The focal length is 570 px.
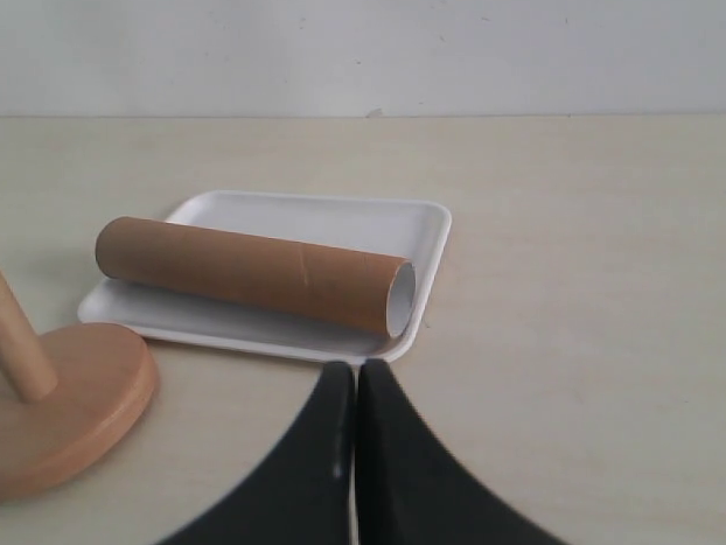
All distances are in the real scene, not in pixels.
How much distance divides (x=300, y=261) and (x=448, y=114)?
37.6 centimetres

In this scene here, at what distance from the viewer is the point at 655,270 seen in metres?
0.415

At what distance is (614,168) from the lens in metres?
0.536

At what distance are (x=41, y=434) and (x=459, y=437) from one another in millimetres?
241

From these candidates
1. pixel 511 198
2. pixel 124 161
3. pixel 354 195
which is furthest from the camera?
pixel 124 161

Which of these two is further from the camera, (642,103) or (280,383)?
(642,103)

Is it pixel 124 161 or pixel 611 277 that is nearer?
pixel 611 277

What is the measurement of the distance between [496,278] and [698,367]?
139mm

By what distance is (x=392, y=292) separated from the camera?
1.173ft

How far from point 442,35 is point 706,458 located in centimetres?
48.7

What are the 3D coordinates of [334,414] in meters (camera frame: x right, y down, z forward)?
(-0.005, 0.023, 0.093)

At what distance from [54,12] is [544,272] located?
717 mm

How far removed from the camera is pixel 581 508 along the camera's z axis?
11.21 inches

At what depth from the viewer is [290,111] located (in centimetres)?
73.9

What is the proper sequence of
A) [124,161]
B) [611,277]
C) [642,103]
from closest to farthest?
[611,277]
[642,103]
[124,161]

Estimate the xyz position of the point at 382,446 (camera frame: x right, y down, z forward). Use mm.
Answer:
(3, 25, 85)

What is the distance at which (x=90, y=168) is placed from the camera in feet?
2.294

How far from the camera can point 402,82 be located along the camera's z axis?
0.669m

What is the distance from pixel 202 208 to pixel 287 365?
24.7 centimetres

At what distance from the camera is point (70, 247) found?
0.548 meters

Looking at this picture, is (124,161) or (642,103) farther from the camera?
(124,161)

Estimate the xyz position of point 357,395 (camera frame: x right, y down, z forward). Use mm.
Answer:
(-1, 21, 101)

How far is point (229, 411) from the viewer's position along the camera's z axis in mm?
362
